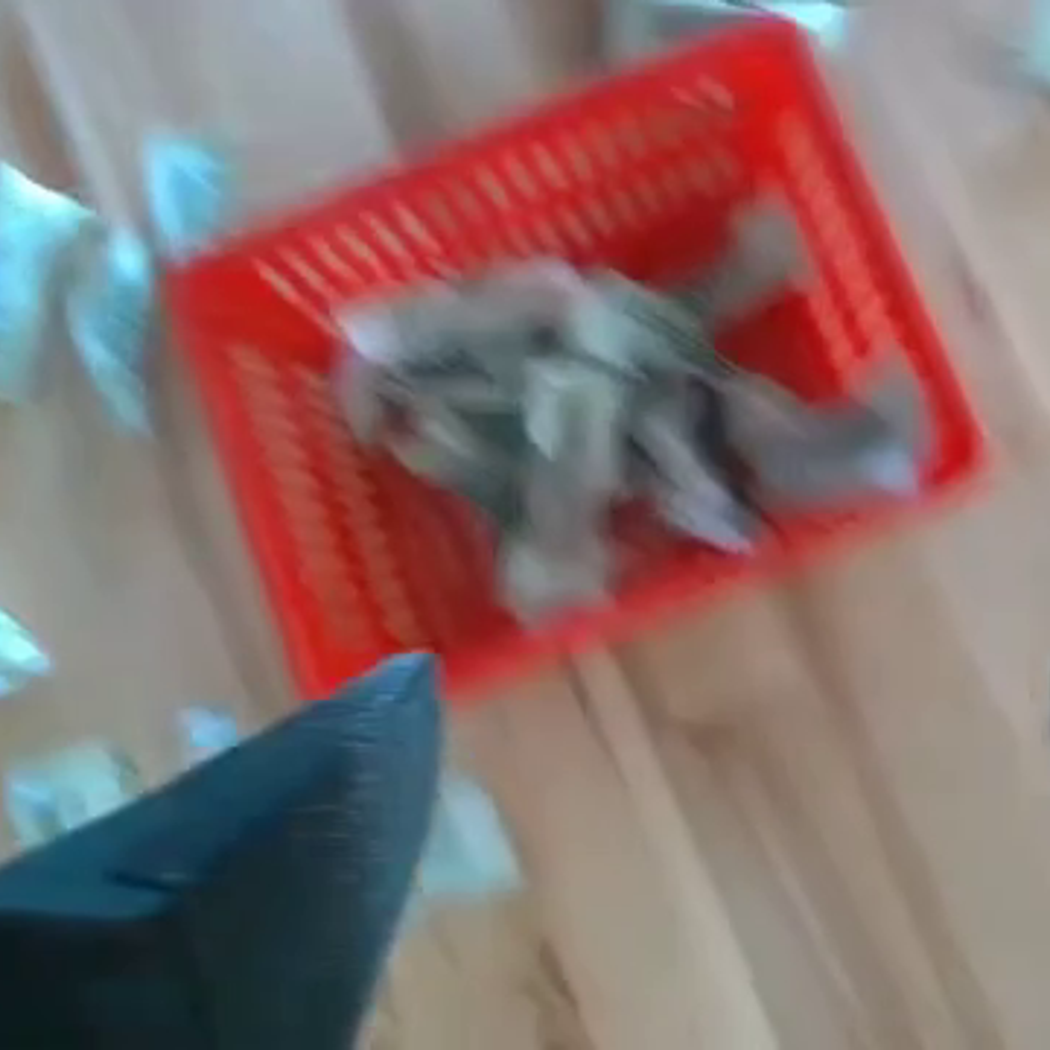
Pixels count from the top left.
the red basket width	0.149 m.
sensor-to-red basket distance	0.231 m.
